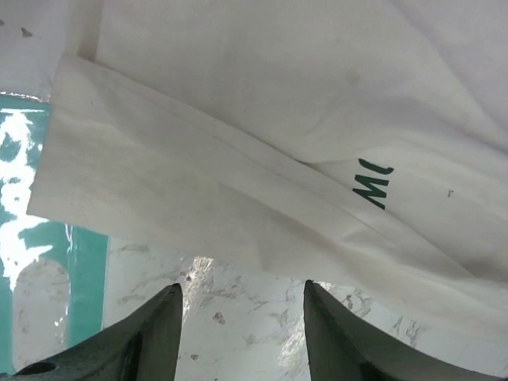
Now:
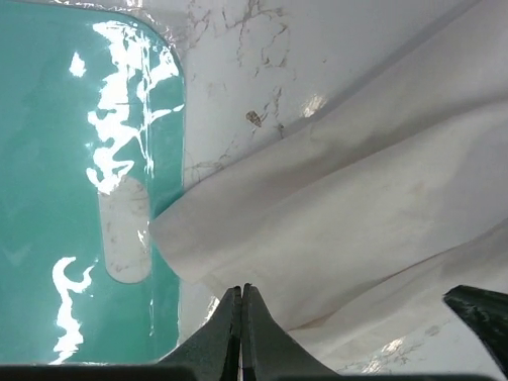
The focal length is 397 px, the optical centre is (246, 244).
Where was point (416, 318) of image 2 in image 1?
out of view
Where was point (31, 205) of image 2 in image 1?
out of view
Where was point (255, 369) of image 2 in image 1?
on the gripper
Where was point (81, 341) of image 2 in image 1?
out of view
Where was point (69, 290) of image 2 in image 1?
out of view
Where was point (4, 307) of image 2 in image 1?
out of view
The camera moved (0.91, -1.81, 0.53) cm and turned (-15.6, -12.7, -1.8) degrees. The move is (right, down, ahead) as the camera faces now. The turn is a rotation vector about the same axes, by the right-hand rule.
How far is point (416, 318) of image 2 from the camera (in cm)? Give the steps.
In image 1: out of view, so can't triangulate
Depth ≈ 31.3 cm
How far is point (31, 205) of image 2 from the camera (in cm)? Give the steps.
In image 1: out of view, so can't triangulate
Depth ≈ 24.0 cm
